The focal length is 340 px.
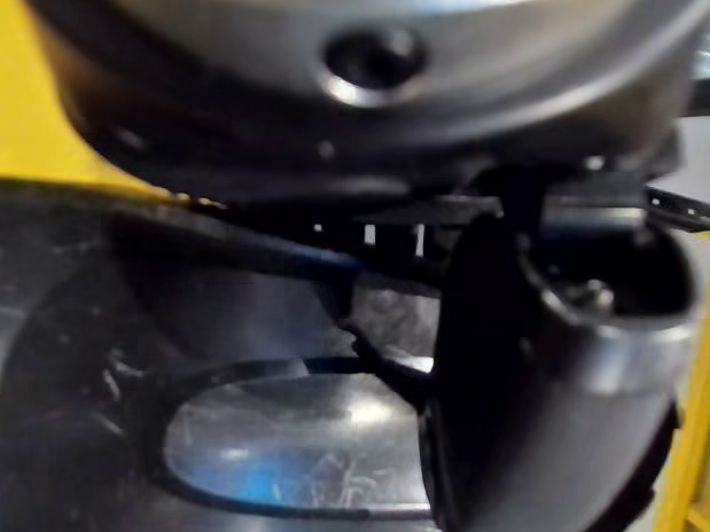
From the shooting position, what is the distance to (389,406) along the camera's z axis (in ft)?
0.359

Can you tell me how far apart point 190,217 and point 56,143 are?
0.032 meters

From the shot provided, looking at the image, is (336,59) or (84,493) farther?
(84,493)

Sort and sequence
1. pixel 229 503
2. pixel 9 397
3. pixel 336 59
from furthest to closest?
pixel 229 503 > pixel 9 397 > pixel 336 59

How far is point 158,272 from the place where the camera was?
9.9 cm

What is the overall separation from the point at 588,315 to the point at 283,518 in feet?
0.394

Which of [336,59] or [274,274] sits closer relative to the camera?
[336,59]

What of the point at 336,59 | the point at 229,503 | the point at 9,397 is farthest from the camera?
the point at 229,503

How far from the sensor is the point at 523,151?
4.5 centimetres

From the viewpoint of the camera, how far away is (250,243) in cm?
9.4

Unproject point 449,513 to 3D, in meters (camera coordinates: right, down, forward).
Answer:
(0.017, 0.044, 0.059)

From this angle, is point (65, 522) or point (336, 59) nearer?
point (336, 59)

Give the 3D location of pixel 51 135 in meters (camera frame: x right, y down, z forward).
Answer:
(-0.070, -0.030, 0.084)

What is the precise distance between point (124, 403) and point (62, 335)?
0.024 metres

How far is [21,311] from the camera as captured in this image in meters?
0.085

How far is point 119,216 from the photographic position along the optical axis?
0.091 meters

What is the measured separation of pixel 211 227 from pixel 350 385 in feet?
0.204

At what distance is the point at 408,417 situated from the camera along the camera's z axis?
108 millimetres

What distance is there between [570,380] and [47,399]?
11.3 centimetres

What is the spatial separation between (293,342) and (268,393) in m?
0.018

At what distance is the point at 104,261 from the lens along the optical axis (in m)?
0.094

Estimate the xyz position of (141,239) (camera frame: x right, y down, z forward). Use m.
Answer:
(-0.056, -0.007, 0.093)

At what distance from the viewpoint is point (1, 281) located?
3.25 inches
